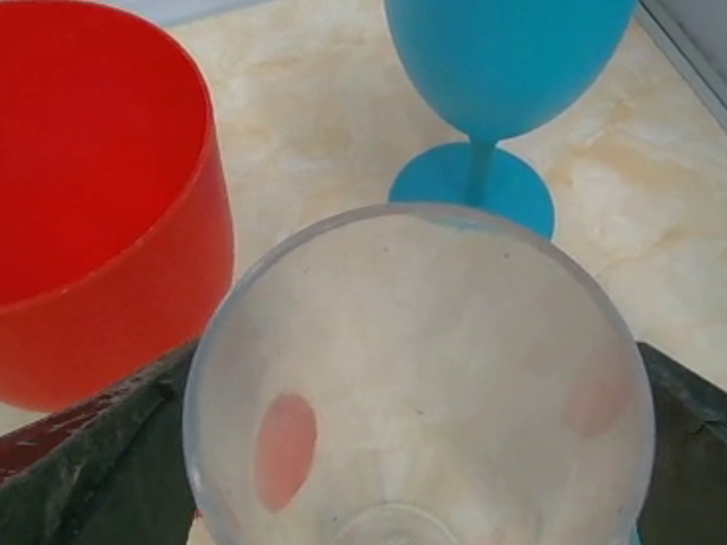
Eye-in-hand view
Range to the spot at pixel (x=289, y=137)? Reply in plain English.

384 mm or so.

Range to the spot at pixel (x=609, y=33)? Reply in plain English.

222 mm or so.

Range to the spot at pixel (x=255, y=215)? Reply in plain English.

360 mm or so.

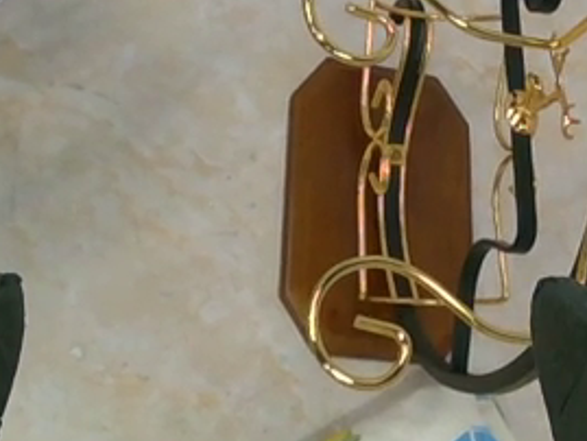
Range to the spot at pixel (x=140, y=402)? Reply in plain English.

529 mm or so.

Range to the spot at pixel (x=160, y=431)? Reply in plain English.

527 mm or so.

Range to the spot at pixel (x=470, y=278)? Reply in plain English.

464 mm or so.

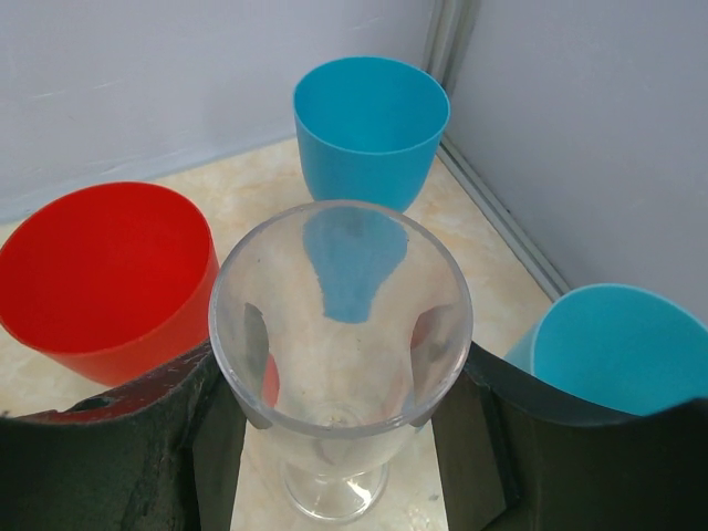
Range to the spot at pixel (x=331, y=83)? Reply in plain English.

249 mm or so.

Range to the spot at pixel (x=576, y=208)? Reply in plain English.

387 mm or so.

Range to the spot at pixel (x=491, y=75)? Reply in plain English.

425 mm or so.

